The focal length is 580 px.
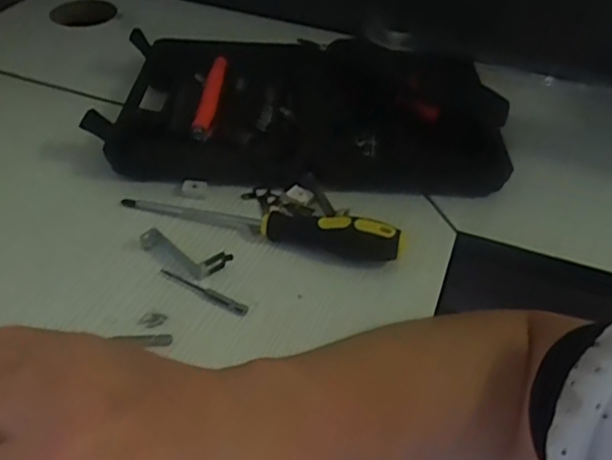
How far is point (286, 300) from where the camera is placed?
1.333ft

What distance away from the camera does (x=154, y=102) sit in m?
0.56

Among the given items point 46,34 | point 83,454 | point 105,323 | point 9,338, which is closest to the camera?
point 83,454

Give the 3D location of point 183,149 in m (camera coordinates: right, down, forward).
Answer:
(-0.105, -0.068, 0.498)

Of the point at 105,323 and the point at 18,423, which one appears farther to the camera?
the point at 105,323

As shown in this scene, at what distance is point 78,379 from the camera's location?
0.533 feet

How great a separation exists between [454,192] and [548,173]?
10.0cm

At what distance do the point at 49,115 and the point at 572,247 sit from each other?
0.52 m

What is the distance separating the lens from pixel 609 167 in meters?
0.55

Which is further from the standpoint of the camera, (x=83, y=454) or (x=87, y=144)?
(x=87, y=144)

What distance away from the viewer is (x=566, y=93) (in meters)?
0.61

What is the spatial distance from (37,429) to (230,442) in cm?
5.9

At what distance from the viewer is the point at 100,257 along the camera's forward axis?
435mm

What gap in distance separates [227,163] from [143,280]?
13.4 cm

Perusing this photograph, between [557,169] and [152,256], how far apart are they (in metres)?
0.37

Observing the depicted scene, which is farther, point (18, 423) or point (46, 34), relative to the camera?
point (46, 34)

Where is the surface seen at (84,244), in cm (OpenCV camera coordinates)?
(-17.0, 1.1, 44.5)

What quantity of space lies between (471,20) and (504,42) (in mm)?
41

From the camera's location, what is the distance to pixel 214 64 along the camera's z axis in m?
0.59

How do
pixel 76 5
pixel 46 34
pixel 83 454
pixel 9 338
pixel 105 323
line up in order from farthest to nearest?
pixel 76 5 > pixel 46 34 > pixel 105 323 > pixel 9 338 > pixel 83 454

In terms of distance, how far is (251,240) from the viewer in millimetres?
448

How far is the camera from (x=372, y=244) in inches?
16.45

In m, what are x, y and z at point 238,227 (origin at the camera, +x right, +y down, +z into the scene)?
(-0.053, -0.002, 0.453)
